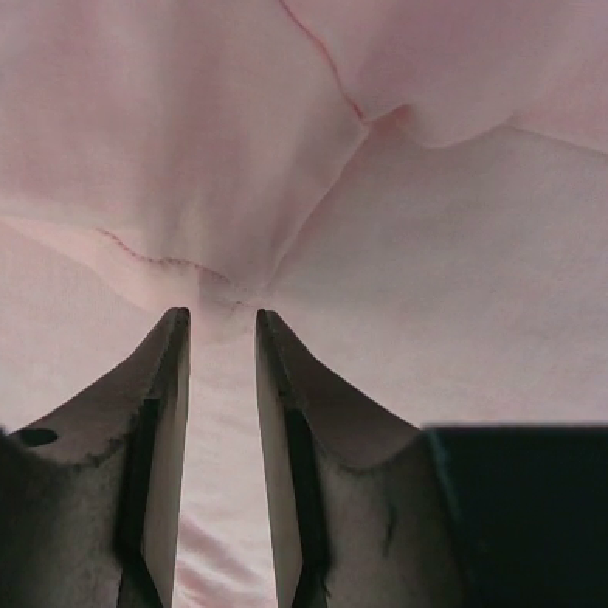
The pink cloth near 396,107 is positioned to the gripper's right.
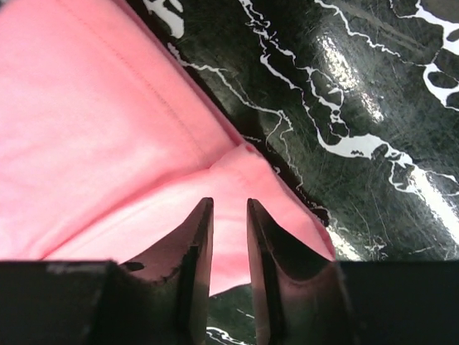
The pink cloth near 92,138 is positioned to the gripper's left.
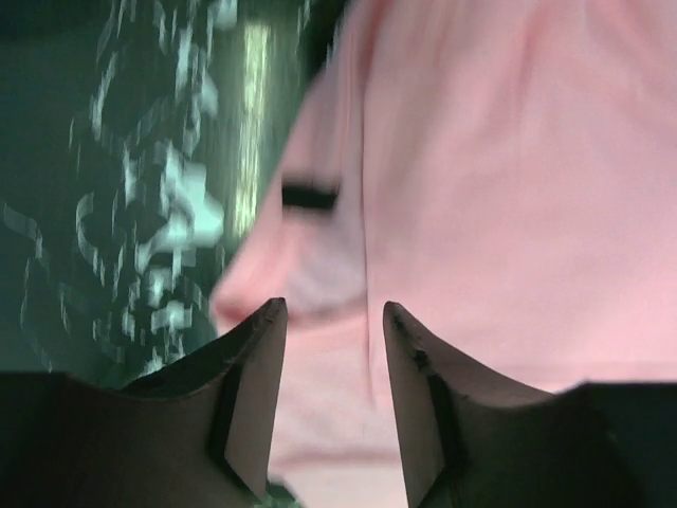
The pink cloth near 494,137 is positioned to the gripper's right.
